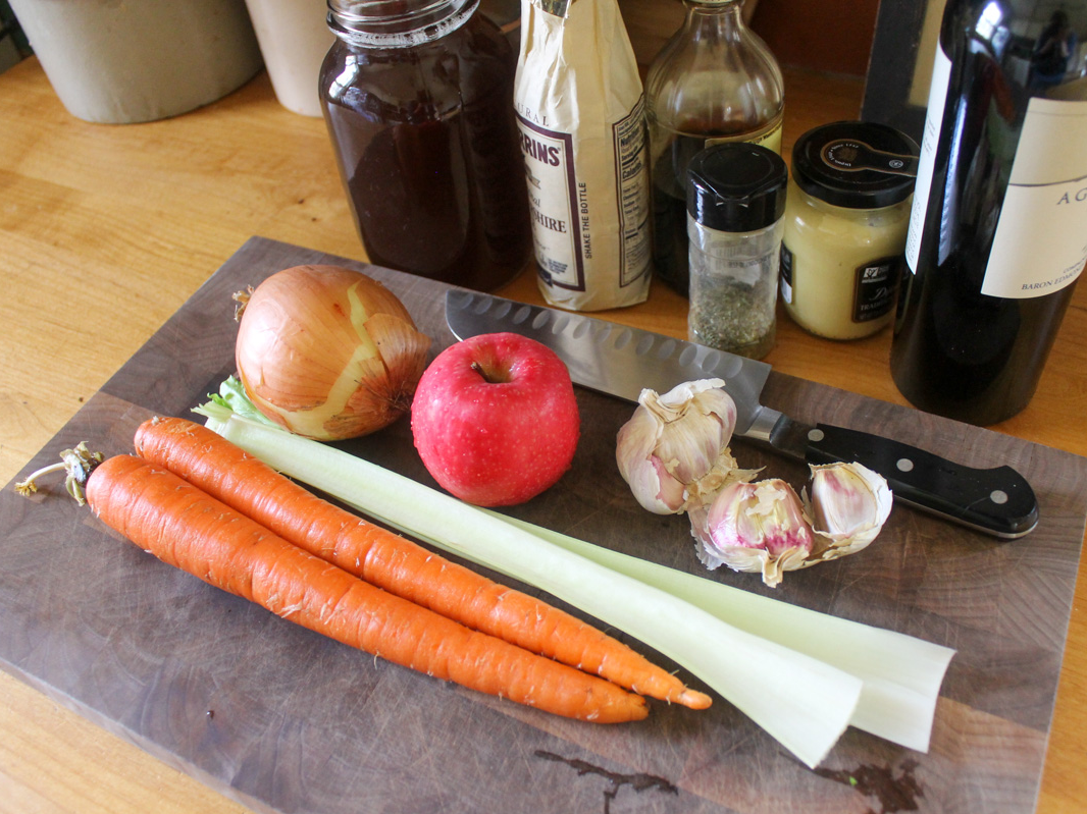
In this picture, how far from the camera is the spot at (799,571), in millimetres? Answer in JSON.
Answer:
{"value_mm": 511}
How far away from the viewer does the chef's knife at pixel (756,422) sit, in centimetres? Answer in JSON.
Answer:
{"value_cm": 54.7}
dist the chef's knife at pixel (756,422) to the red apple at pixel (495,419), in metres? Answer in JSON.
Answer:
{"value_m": 0.122}
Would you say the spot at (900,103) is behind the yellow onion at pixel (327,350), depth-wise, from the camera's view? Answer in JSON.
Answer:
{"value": true}
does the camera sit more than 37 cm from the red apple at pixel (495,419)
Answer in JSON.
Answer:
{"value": true}
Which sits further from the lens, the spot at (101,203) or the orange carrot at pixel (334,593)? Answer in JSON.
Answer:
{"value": "spot at (101,203)"}
